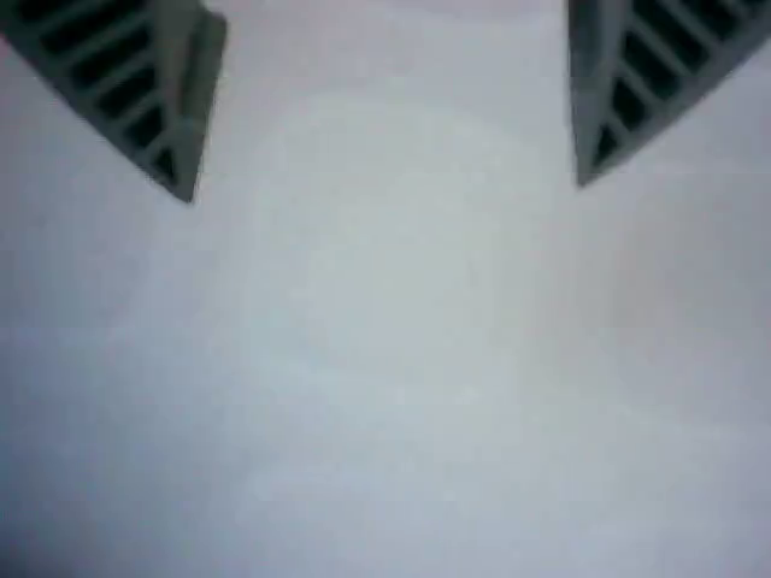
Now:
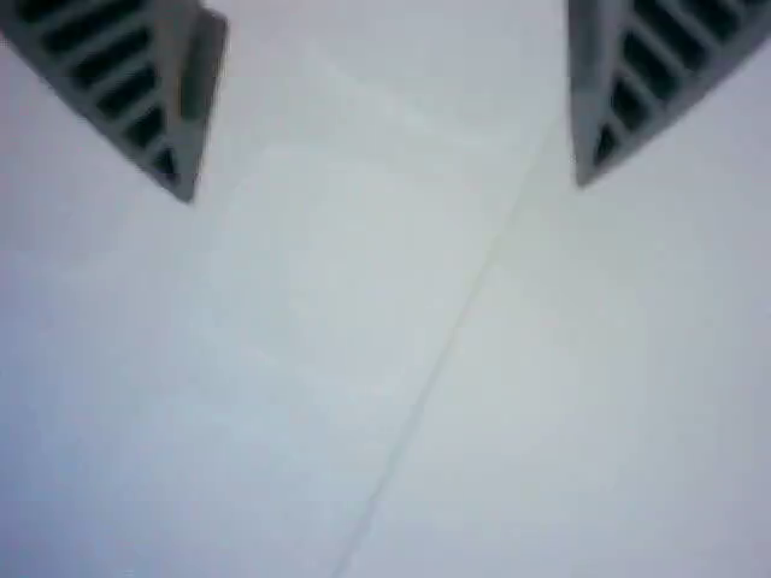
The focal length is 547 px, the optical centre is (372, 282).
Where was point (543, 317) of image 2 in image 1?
[415, 188]
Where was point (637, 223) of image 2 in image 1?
[502, 34]
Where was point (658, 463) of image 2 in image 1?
[567, 315]
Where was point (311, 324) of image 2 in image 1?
[151, 278]
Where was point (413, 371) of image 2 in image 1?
[285, 296]
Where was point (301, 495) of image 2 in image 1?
[202, 465]
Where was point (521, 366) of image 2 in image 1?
[402, 254]
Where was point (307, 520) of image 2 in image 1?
[217, 487]
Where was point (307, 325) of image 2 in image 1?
[148, 280]
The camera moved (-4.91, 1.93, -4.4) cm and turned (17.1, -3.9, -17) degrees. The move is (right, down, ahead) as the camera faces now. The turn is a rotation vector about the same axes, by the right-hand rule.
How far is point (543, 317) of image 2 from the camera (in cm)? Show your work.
In image 1: (415, 188)
Lens distortion: small
Without the rotation = (415, 188) rotated by (-17.1, 3.9, 17) degrees = (454, 373)
Parallax in x = 454 - 543 = -89 px
Pixels from centre = 454 - 372 = 82 px
Depth = (focal length · move right - pixels from centre · move ahead) / parallax = (547 · (-4.91) - 82 · (-4.4)) / (-89) = (-2685.77 - (-360.8)) / (-89) = -2324.97 / (-89) = 26.1 cm
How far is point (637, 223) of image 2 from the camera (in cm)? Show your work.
In image 1: (502, 34)
Lens distortion: small
Without the rotation = (502, 34) rotated by (-17.1, 3.9, 17) degrees = (571, 257)
Parallax in x = 571 - 637 = -66 px
Pixels from centre = 571 - 372 = 199 px
Depth = (focal length · move right - pixels from centre · move ahead) / parallax = (547 · (-4.91) - 199 · (-4.4)) / (-66) = (-2685.77 - (-875.6)) / (-66) = -1810.17 / (-66) = 27.4 cm
